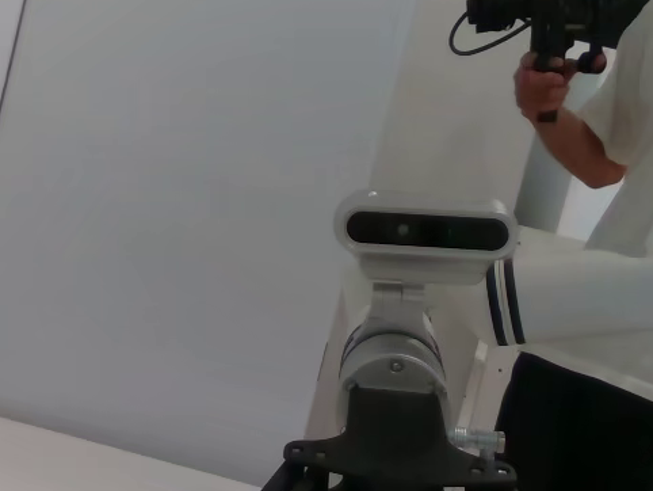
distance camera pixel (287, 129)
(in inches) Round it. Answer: 33 in
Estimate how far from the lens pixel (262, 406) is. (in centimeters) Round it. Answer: 88 cm
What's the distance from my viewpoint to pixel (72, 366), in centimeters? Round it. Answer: 88 cm
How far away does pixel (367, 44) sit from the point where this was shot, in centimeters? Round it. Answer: 84 cm
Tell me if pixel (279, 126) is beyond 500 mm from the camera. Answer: yes
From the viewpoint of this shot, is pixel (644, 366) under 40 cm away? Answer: no
